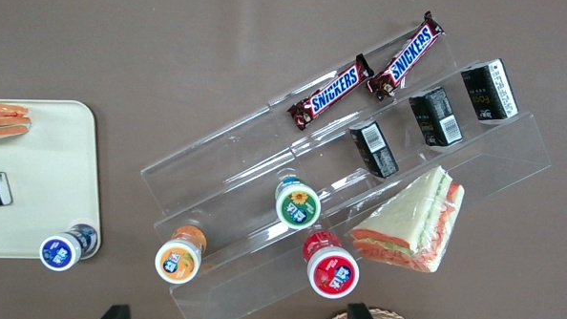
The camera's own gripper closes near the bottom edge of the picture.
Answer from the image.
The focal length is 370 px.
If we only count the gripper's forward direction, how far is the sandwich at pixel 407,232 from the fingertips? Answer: 22.5 centimetres.
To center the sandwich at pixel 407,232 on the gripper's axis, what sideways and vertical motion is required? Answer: Right 15.5 centimetres / down 2.9 centimetres.
